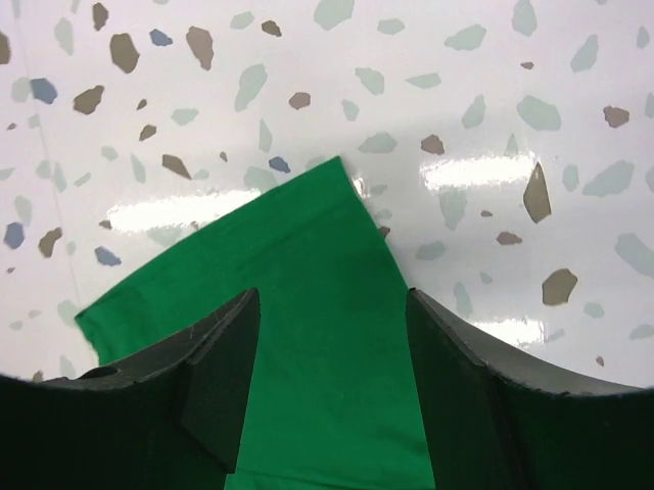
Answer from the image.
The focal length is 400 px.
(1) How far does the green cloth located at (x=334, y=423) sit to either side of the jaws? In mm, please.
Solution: I'd say 1 mm to the right.
